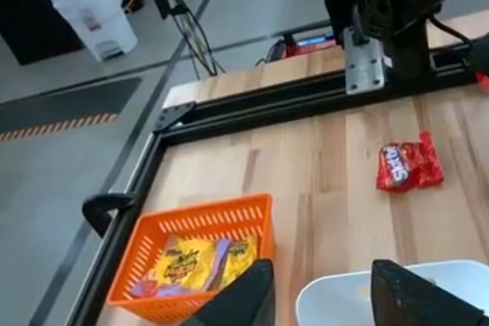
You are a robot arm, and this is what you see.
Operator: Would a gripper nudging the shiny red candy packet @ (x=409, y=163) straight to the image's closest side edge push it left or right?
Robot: Right.
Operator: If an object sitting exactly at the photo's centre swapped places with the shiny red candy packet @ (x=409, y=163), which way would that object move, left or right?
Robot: Right.
